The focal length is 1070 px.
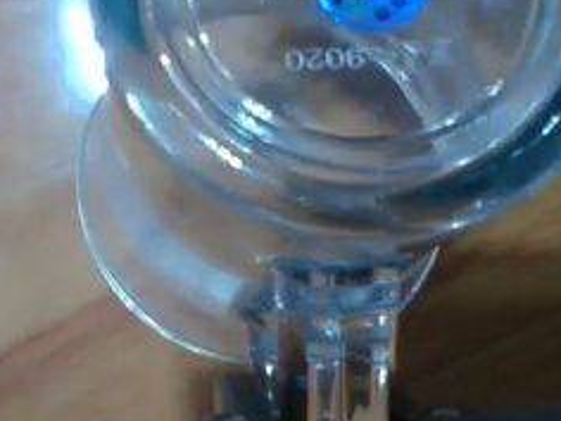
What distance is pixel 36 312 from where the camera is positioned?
398 mm

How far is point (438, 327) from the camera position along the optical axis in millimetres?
408

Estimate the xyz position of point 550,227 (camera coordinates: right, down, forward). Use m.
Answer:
(0.096, 0.005, 0.409)

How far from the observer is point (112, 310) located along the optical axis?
399 millimetres

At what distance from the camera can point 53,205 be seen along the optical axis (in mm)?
395

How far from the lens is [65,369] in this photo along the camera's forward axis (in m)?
0.40

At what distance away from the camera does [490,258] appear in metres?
0.41

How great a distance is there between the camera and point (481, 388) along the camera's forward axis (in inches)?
16.17

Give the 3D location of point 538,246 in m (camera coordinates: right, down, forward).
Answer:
(0.092, 0.012, 0.409)

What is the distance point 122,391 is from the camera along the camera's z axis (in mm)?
402

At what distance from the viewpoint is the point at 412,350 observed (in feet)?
1.34
